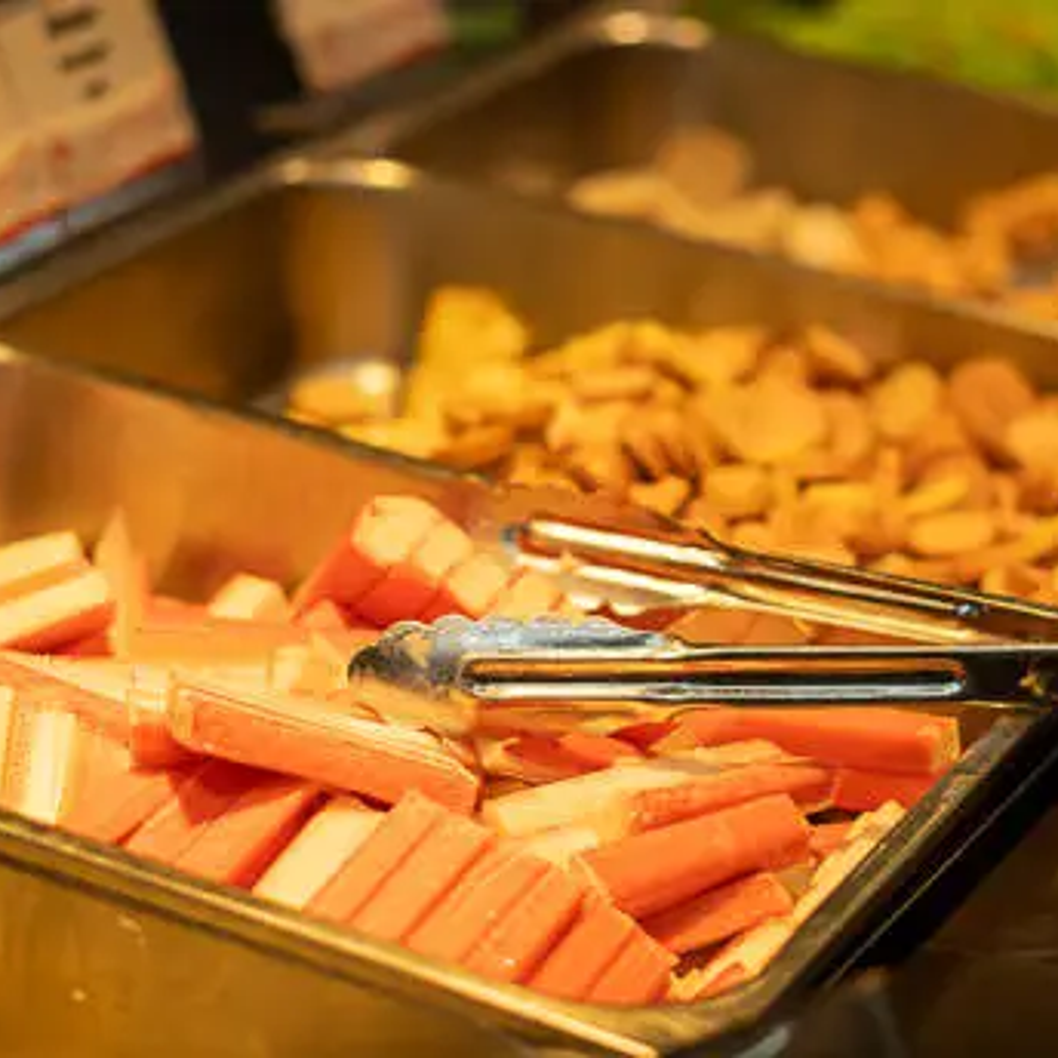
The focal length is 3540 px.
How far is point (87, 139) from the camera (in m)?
0.929
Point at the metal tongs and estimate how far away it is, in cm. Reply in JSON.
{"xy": [764, 672], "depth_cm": 70.9}
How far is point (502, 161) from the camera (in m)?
1.107
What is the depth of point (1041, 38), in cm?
116.6
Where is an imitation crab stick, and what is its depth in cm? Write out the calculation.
Pixel: (318, 745)
Edges: (170, 705), (478, 785)
Apparent size = √((478 - 170)² + (785 - 705)²) = 318 px
Physical size ≈ 6.3 cm
Depth = focal length · physical size / apparent size = 3540 · 6.3 / 318 = 70.1 cm
